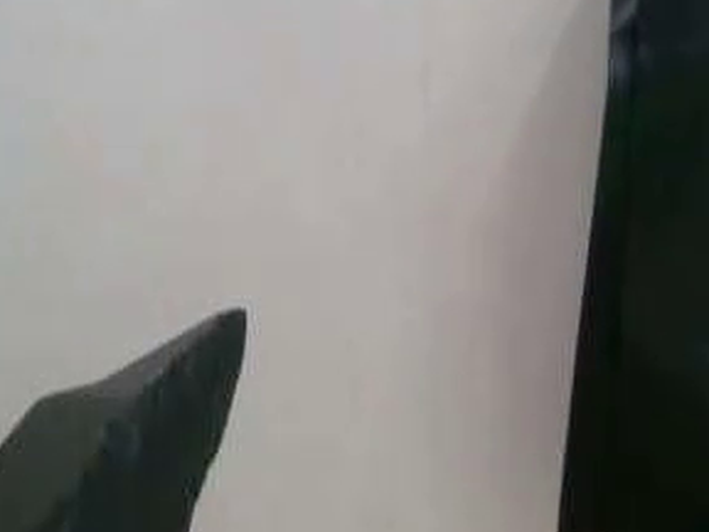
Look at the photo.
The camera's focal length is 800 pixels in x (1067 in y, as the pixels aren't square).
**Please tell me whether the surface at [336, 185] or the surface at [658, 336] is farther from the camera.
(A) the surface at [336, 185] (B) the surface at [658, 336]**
(A) the surface at [336, 185]

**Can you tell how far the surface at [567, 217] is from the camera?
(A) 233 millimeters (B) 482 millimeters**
(B) 482 millimeters

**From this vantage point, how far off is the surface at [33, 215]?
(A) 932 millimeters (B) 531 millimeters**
(B) 531 millimeters

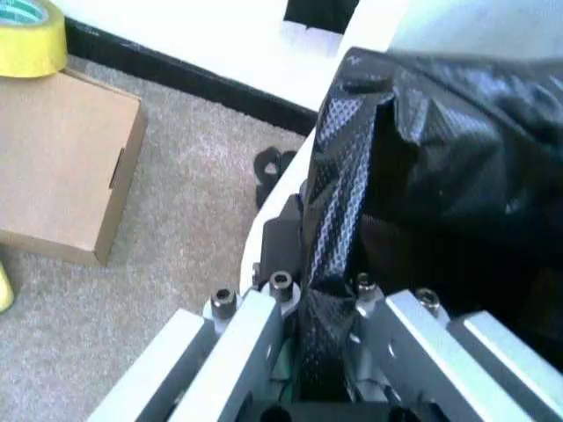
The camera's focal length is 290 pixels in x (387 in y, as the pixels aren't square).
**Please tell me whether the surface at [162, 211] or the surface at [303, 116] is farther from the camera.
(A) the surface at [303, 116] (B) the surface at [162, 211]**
(A) the surface at [303, 116]

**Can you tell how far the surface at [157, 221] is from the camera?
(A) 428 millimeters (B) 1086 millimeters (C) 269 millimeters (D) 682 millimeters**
(A) 428 millimeters

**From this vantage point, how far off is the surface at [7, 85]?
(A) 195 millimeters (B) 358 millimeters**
(B) 358 millimeters

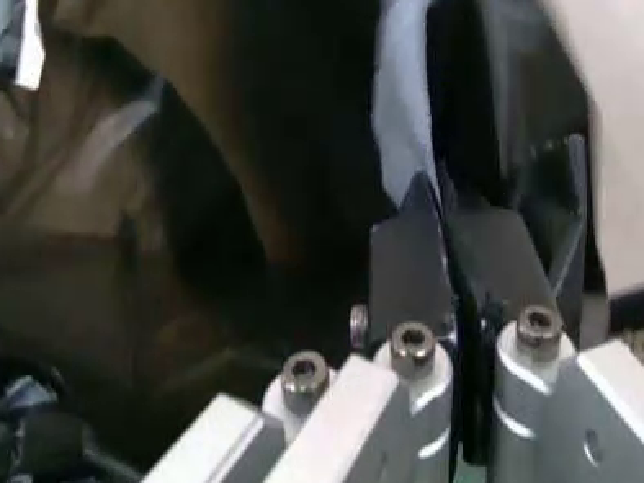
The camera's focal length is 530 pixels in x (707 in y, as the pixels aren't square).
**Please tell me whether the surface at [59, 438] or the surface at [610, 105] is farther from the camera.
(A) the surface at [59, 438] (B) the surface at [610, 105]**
(A) the surface at [59, 438]

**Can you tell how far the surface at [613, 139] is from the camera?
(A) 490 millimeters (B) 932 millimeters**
(A) 490 millimeters

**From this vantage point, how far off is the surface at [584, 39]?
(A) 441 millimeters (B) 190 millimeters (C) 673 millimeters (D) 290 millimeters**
(A) 441 millimeters

